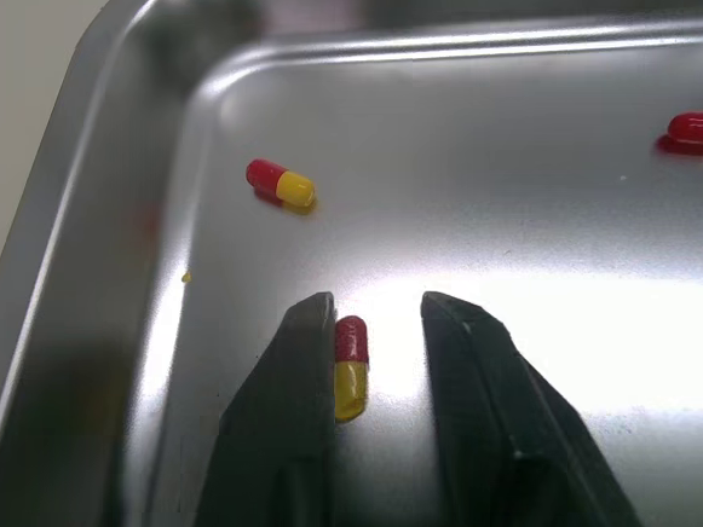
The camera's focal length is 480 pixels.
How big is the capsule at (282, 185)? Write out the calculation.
Physical size ≈ 1.9 cm
Opposite edges: (247, 169), (313, 199)
Apparent size = √((313 - 247)² + (199 - 169)²) = 72 px
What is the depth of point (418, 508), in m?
0.086
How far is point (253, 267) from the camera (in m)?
0.112
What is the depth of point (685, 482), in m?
0.084
